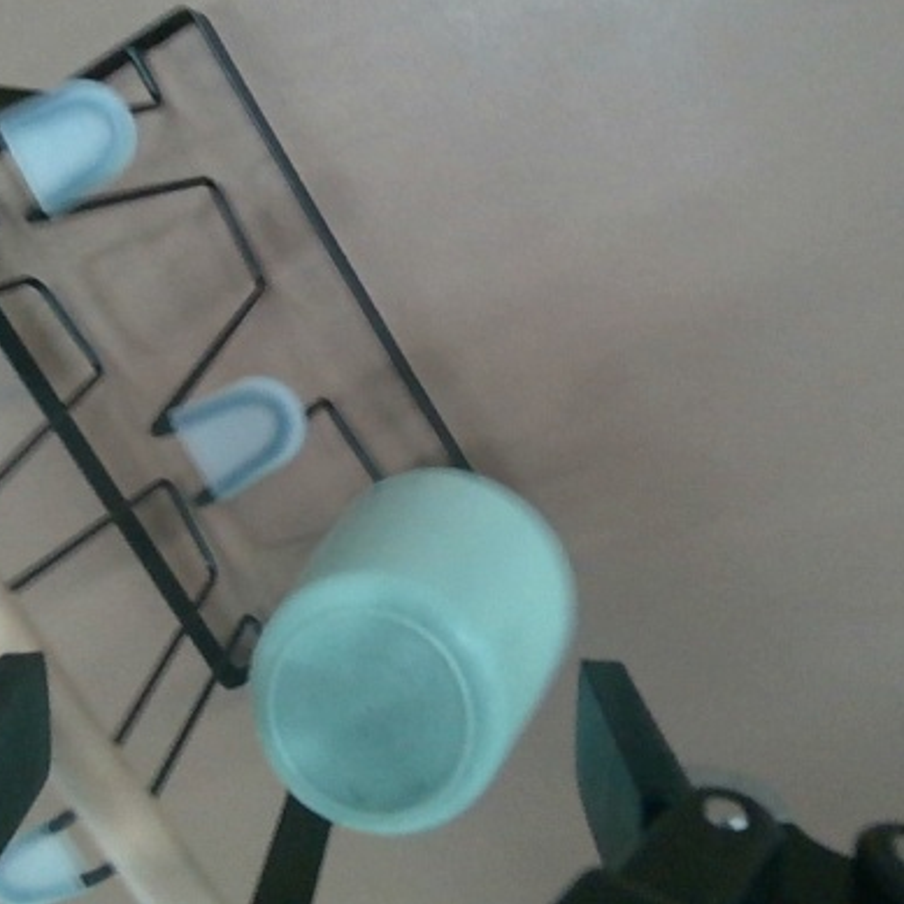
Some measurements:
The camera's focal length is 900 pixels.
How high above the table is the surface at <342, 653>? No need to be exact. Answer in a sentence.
Its height is 14 cm.
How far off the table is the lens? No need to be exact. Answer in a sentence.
The camera is at 32 cm.
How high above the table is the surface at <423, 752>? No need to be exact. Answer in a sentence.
Its height is 15 cm.
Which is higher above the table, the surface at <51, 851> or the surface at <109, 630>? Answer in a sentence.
The surface at <51, 851> is higher.
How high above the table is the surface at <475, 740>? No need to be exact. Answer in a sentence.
It's 15 cm up.
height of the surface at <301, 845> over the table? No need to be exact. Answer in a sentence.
Its height is 14 cm.
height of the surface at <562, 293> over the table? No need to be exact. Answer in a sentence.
Its height is 0 cm.
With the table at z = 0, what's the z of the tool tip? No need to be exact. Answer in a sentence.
The drop is 18 cm.
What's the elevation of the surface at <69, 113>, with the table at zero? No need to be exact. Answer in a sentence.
Its height is 15 cm.
